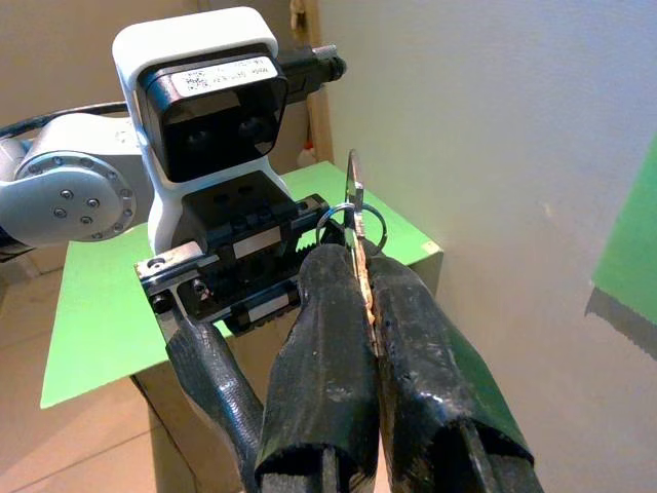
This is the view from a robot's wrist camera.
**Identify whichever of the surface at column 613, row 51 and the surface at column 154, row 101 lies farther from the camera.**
The surface at column 613, row 51 is the more distant one.

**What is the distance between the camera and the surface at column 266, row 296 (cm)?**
Estimated at 16 cm.

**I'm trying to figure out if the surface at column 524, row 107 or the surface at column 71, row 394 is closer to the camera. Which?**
Pretty sure it's the surface at column 524, row 107.

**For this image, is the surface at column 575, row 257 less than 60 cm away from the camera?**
yes

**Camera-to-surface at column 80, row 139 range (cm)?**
About 21 cm.

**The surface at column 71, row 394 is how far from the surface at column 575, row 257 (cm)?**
~65 cm

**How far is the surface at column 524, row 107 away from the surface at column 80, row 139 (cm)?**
Best guess: 42 cm.

